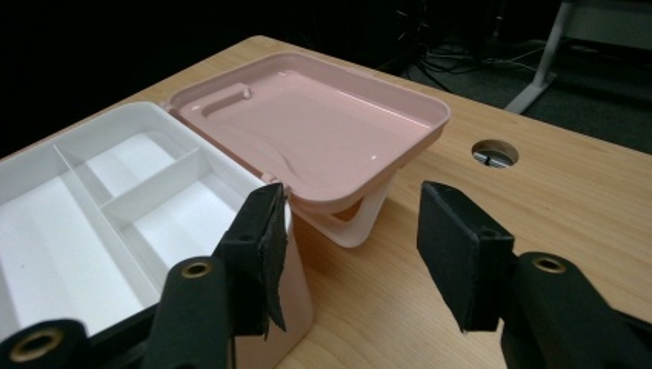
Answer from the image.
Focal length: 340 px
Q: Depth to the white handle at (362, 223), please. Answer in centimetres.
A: 25.8 centimetres
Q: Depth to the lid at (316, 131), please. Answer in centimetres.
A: 29.8 centimetres
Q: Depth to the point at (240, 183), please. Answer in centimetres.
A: 22.0 centimetres
